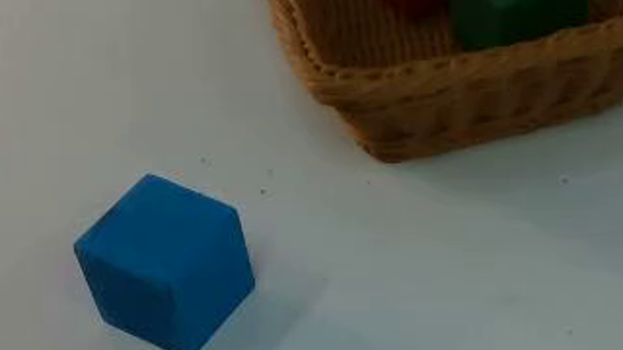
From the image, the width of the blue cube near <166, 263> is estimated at 0.065 metres.
